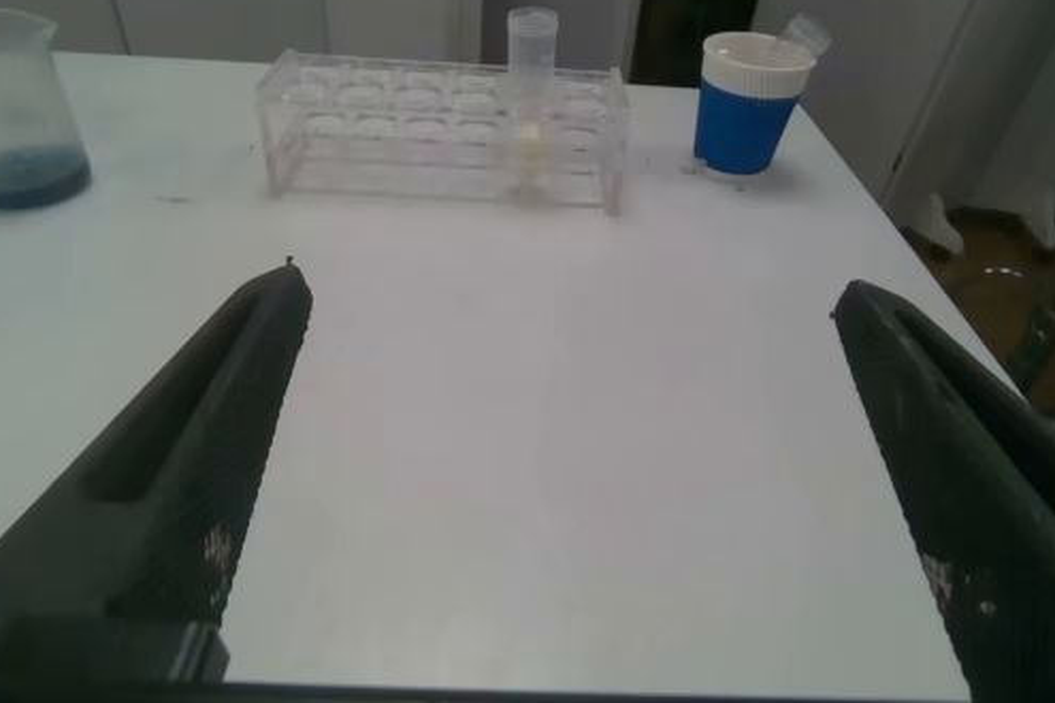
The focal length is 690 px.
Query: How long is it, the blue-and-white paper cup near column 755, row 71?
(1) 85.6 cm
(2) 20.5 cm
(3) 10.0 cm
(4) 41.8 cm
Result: (3)
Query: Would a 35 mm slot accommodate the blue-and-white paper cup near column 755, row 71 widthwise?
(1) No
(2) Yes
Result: (1)
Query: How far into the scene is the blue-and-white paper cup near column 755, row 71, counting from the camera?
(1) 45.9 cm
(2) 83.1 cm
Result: (1)
